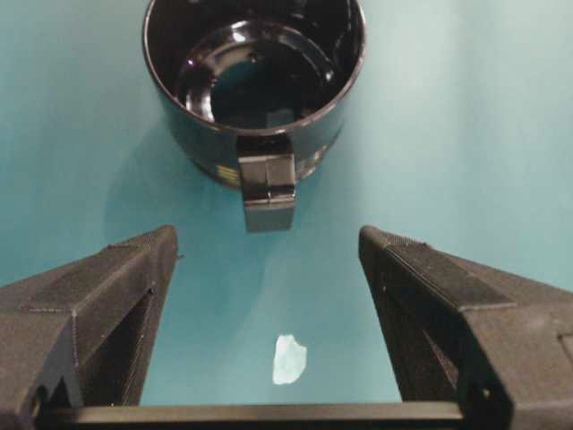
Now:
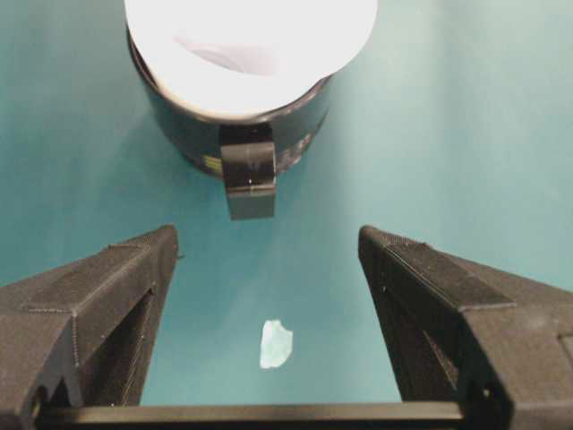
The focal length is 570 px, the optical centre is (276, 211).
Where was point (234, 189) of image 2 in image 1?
[252, 202]
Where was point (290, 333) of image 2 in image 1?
[304, 349]
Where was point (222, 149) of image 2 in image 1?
[240, 160]
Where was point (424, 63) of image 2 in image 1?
[443, 70]
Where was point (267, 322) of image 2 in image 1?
[280, 336]
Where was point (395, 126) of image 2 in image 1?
[412, 135]
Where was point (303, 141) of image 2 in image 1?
[320, 152]
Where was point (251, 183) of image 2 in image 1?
[270, 196]
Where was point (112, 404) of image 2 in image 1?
on the gripper
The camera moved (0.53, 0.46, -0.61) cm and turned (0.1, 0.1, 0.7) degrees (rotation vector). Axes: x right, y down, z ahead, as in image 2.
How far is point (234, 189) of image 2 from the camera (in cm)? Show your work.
In image 1: (252, 202)
Lens distortion: small
Without the rotation = (252, 202) rotated by (-0.1, -0.1, -0.7) degrees = (251, 203)
Shift in x = 251 − 234 = 17 px
Pixels from centre = 251 − 276 = -25 px
Depth = (focal length × move right − pixels from centre × move ahead) / shift = (570 × 0.53 − (-25) × (-0.61)) / 17 = (302.1 − 15.25) / 17 = 286.85 / 17 = 16.9 cm
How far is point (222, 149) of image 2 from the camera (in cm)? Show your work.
In image 1: (240, 160)
Lens distortion: small
Without the rotation = (240, 160) rotated by (-0.1, -0.1, -0.7) degrees = (238, 161)
Shift in x = 238 − 222 = 16 px
Pixels from centre = 238 − 276 = -38 px
Depth = (focal length × move right − pixels from centre × move ahead) / shift = (570 × 0.53 − (-38) × (-0.61)) / 16 = (302.1 − 23.18) / 16 = 278.92 / 16 = 17.4 cm
